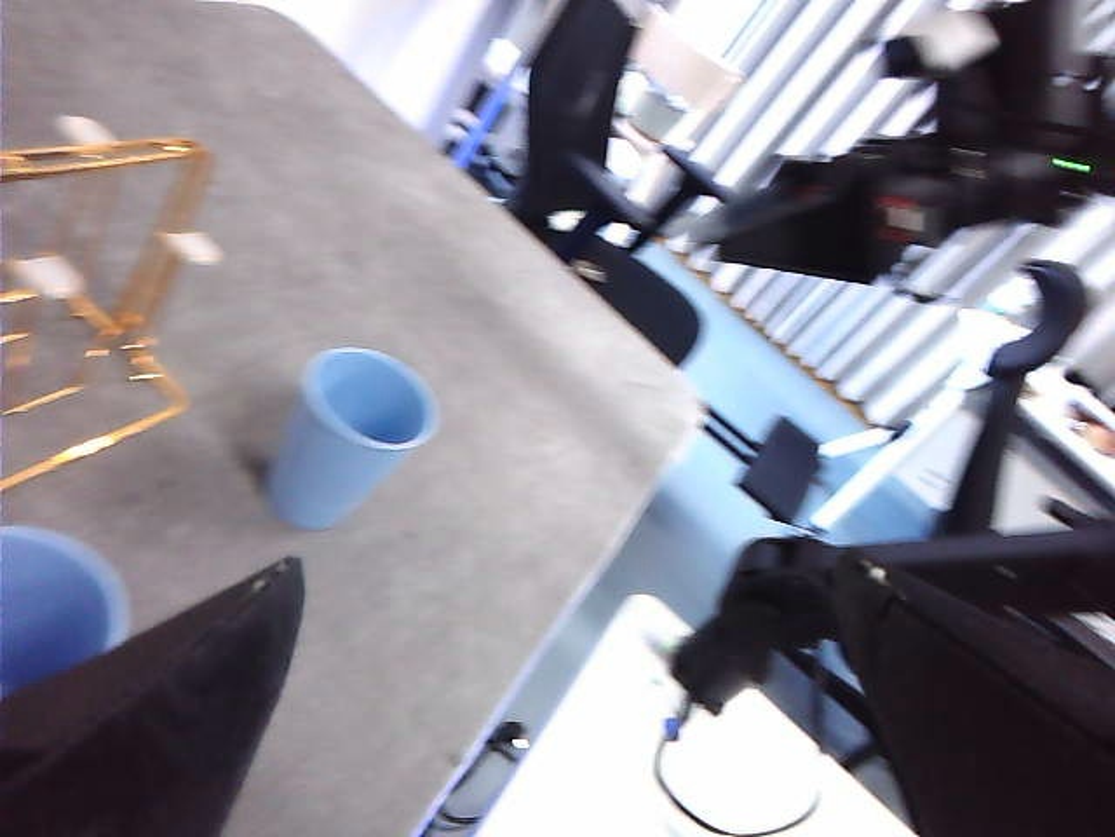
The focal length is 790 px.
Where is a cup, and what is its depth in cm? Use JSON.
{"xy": [349, 436], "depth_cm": 47.1}
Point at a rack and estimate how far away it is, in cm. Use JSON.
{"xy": [94, 295], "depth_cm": 56.2}
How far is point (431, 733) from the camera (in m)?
0.488
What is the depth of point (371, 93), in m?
1.040
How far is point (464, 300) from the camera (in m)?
0.839
